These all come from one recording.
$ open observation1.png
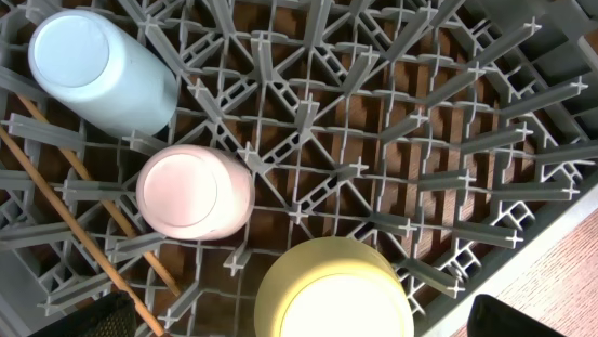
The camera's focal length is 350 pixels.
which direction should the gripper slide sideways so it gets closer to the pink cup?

Left

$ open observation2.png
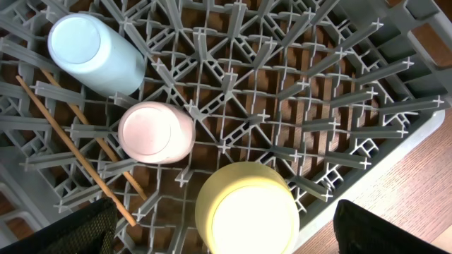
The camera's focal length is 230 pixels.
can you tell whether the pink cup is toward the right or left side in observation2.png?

Left

